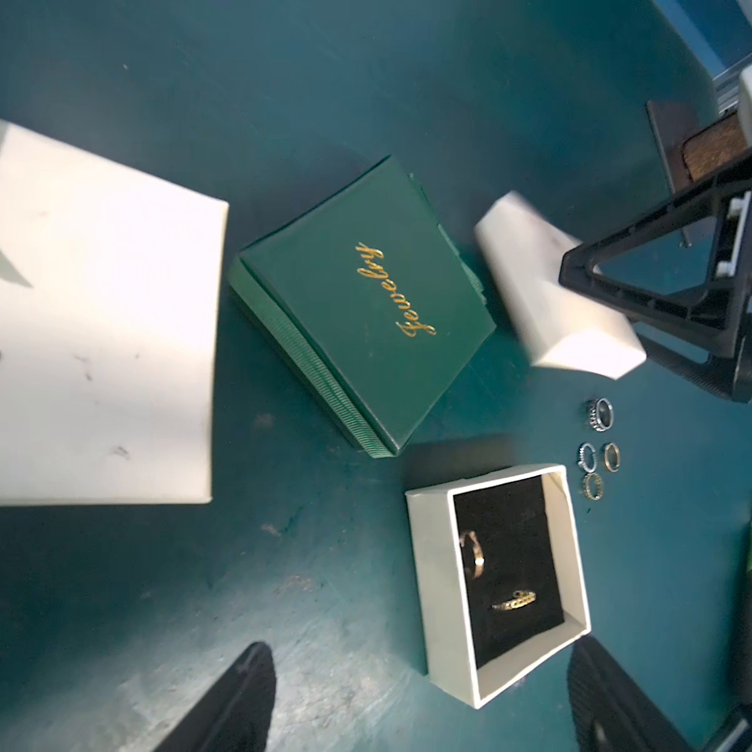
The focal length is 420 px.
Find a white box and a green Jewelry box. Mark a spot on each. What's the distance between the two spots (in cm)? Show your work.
White box: pixel (474, 685), depth: about 16.9 cm
Green Jewelry box: pixel (357, 286), depth: about 15.6 cm
Difference across the image: about 15.4 cm
Depth difference = 16.9 - 15.6 = 1.3 cm
Distance = sqrt(difference across the image^2 + depth difference^2) = sqrt(15.4^2 + 1.3^2) = 15.5 cm
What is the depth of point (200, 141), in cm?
16.1
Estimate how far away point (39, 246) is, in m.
0.10
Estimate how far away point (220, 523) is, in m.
0.15
